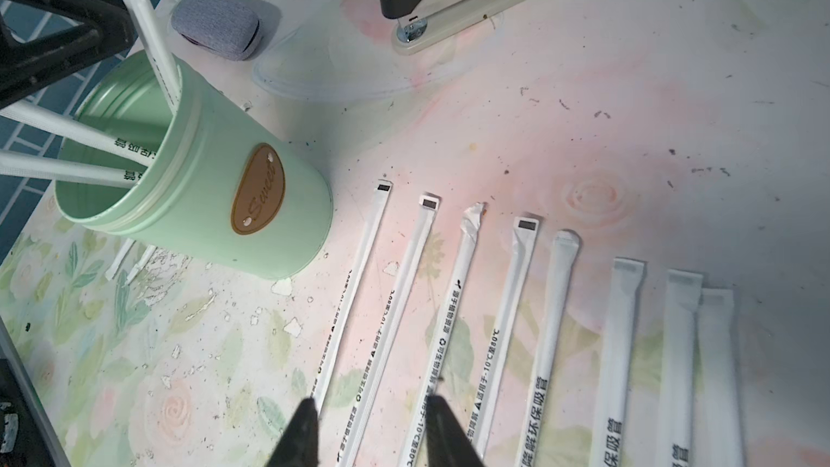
Measured left/right from the fingertips, the brown oval label sits 7 cm left.
Measured along the approach axis, the fingertips are short of the brown oval label by 15 cm.
